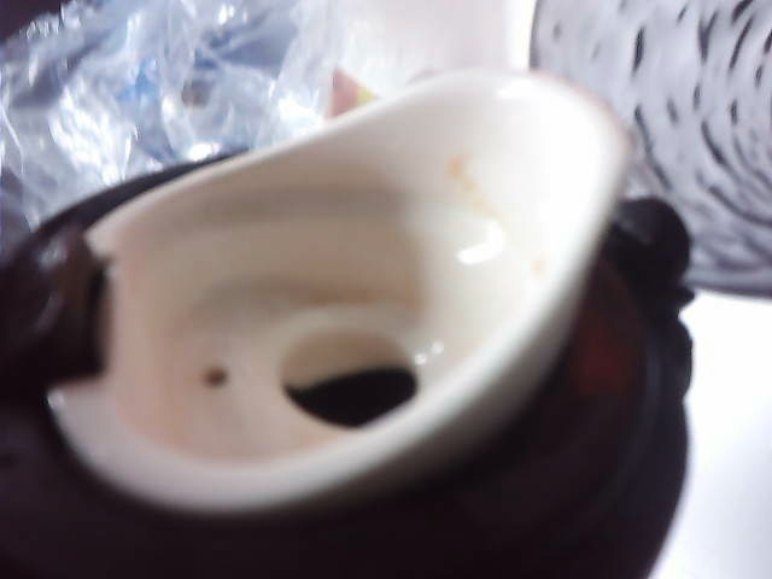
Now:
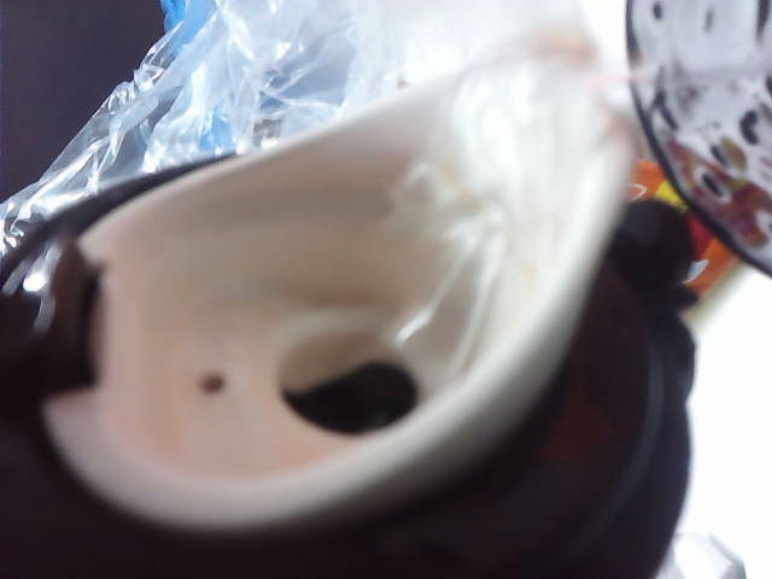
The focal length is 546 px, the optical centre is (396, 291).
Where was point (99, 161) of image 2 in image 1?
[14, 88]
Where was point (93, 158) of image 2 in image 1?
[8, 85]
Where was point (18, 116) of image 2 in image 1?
out of view
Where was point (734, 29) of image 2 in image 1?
[615, 65]
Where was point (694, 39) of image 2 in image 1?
[583, 65]
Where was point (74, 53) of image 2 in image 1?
out of view
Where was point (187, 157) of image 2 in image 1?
[109, 100]
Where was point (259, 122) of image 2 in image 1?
[190, 81]
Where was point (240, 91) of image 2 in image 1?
[176, 45]
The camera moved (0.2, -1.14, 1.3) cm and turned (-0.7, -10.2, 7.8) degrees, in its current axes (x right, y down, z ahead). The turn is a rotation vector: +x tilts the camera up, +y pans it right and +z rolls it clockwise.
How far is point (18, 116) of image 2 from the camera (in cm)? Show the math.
Same point in image 1: out of view, so can't triangulate
Estimated depth ≈ 47.2 cm
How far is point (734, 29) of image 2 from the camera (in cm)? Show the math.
Same point in image 1: (615, 65)
Lens distortion: small
Without the rotation = (615, 65) rotated by (0.7, 10.2, -7.8) degrees = (701, -1)
Shift in x = 701 - 734 = -33 px
Pixels from centre = 701 - 396 = 305 px
Depth = (focal length * move right - pixels from centre * move ahead) / shift = (546 * 0.2 - 305 * 1.3) / (-33) = (109.2 - 396.5) / (-33) = -287.3 / (-33) = 8.7 cm
